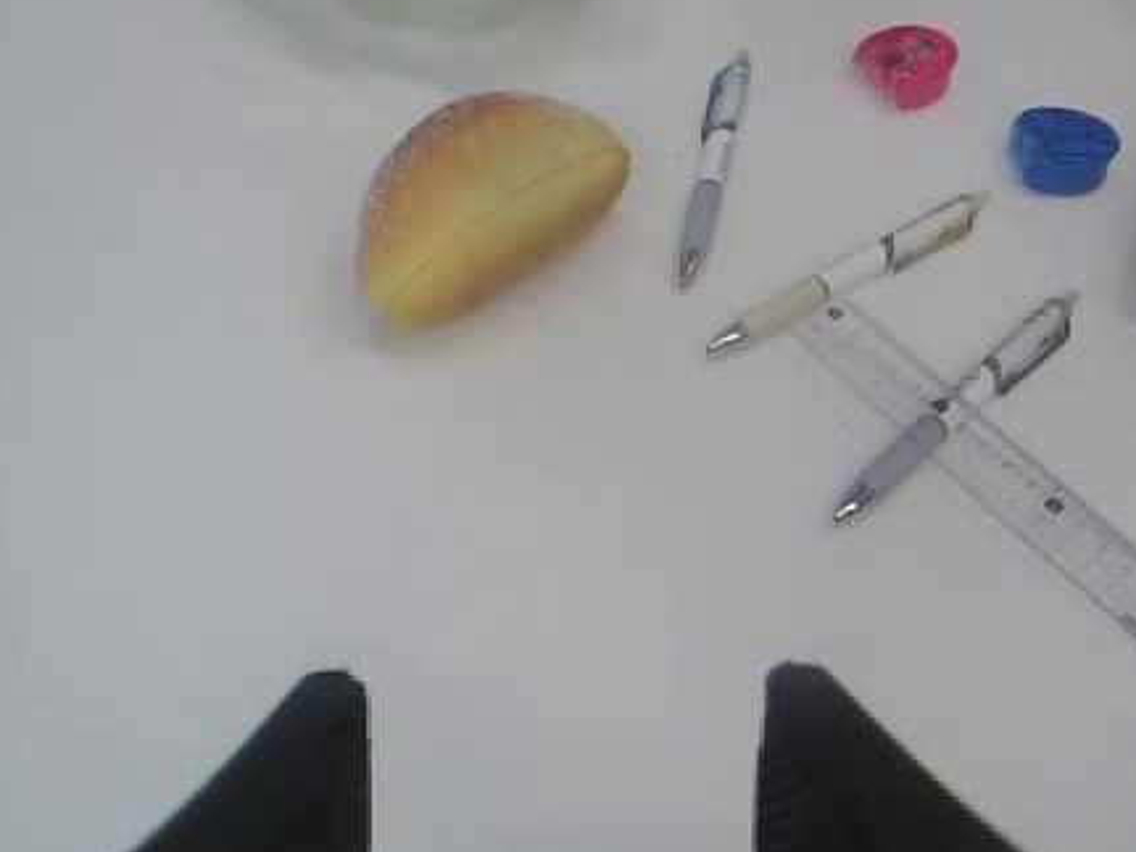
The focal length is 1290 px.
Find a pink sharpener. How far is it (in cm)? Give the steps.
Pixel: (910, 61)
Edge pixels: (881, 32), (942, 94)
Span in pixels = sqrt((942 - 881)^2 + (94 - 32)^2) = 87 px
Actual span: about 3.9 cm
Depth = focal length * actual span / span in pixels = 1290 * 3.9 / 87 = 57.8 cm
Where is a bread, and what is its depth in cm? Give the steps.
Pixel: (504, 175)
Edge pixels: (362, 268), (596, 121)
Span in pixels = sqrt((596 - 362)^2 + (268 - 121)^2) = 276 px
Actual span: about 10.3 cm
Depth = focal length * actual span / span in pixels = 1290 * 10.3 / 276 = 48.1 cm
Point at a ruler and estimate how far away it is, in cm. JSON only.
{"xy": [1021, 491], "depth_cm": 43.9}
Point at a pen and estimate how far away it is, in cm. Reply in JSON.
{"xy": [1039, 338], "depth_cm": 47.5}
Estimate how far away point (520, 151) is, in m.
0.453
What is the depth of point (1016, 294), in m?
0.498
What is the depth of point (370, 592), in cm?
40.8
